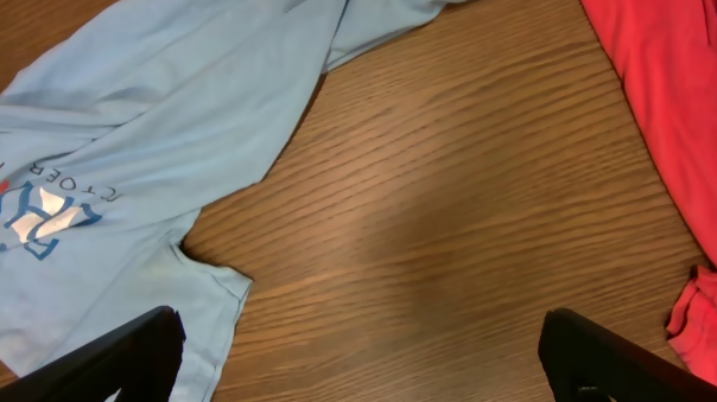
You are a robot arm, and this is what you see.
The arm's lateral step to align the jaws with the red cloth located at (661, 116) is 24 cm to the right.
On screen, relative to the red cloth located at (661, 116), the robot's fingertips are lower.
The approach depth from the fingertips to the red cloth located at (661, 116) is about 23 cm.
